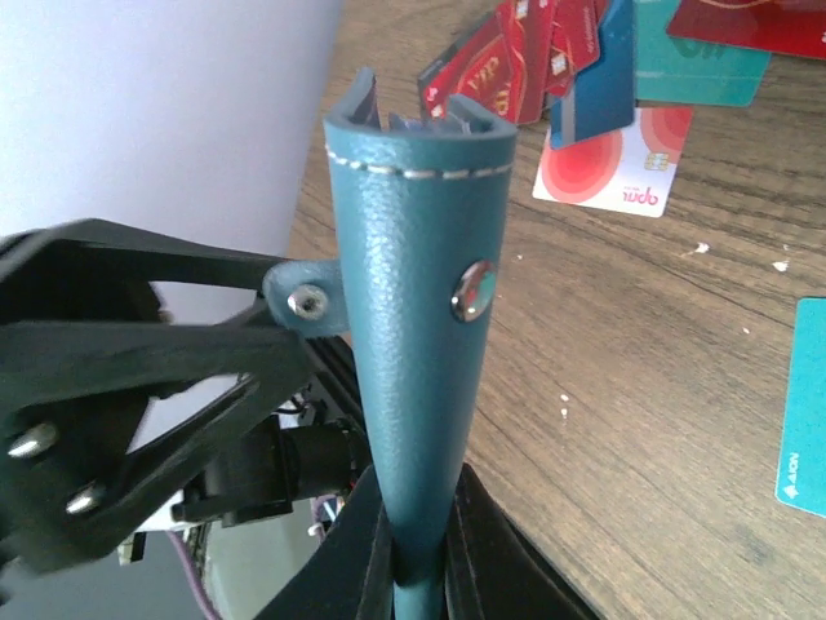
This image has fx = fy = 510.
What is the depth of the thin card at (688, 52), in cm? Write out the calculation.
Actual span ≈ 6.1 cm
Edge pixels: (636, 52), (765, 52)
Apparent span = 765 - 636 = 129 px
Distance from the camera = focal length × actual span / apparent span = 510 × 6.1 / 129 = 24.1 cm
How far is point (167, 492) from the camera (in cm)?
13.4
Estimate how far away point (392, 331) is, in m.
0.057
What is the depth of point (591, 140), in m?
0.284
